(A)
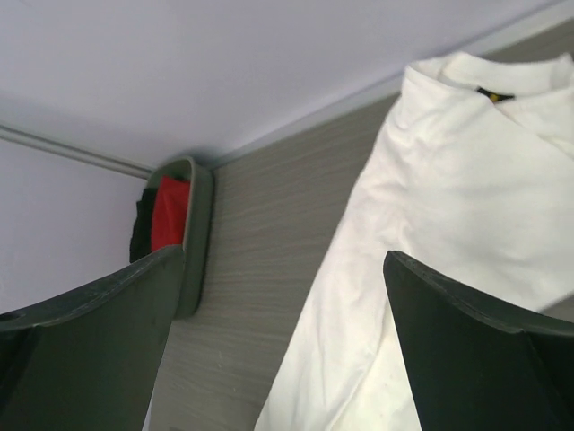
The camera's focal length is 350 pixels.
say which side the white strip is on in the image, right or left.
right
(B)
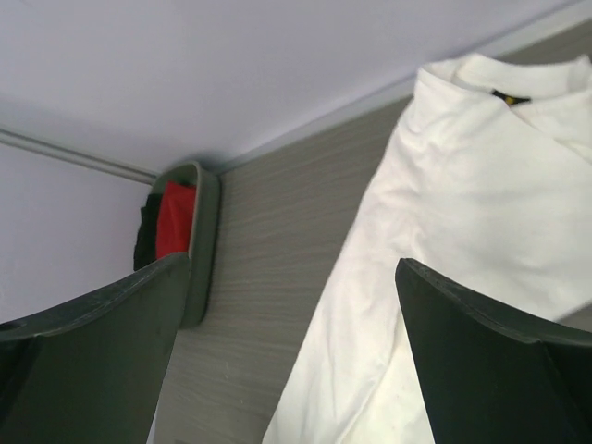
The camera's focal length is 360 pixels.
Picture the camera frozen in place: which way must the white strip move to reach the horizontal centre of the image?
left
